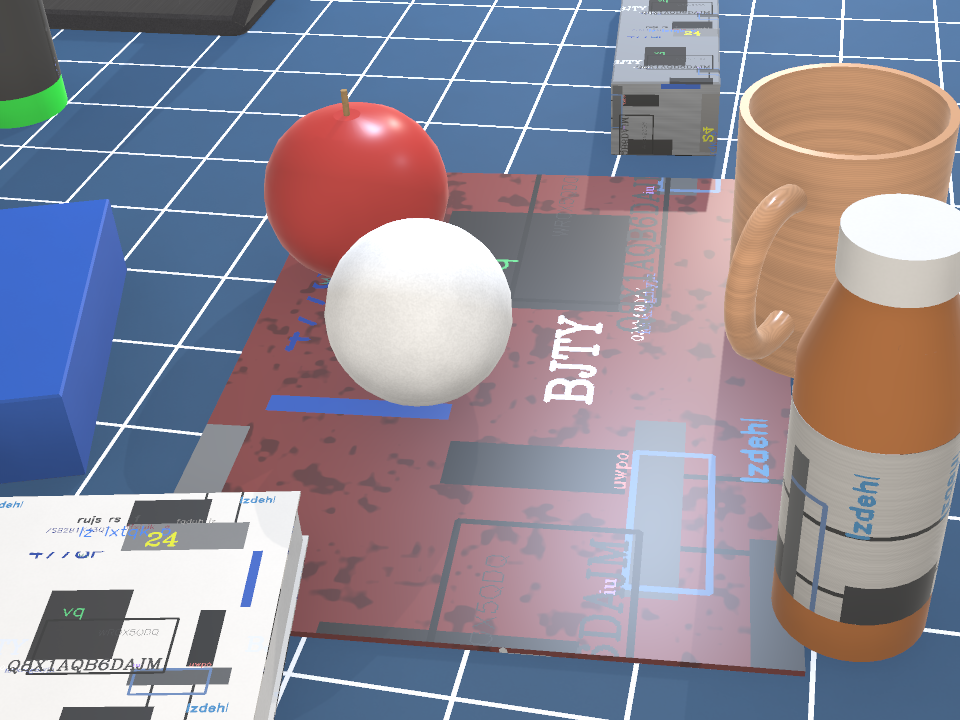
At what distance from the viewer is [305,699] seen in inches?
14.86

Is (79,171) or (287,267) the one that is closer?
(287,267)

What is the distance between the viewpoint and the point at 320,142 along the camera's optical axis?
50.4 centimetres

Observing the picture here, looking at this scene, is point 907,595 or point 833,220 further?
point 833,220

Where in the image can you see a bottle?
[873, 435]

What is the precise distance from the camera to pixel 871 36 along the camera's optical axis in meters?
0.707

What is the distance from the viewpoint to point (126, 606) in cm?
37.9

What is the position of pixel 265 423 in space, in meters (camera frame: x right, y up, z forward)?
(-0.075, -0.022, 0.473)

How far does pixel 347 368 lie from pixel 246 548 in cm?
8.3

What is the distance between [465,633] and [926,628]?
0.132m

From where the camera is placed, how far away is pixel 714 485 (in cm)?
43.5

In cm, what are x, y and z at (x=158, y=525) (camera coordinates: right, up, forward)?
(-9.7, -5.0, 40.5)

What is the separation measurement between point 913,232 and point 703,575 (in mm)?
135

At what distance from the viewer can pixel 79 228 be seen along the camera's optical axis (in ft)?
1.719

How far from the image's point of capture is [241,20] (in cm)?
74.6

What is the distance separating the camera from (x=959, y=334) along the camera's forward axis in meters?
0.321

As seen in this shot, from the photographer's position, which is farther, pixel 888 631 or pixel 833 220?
pixel 833 220

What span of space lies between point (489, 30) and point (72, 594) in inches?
17.78
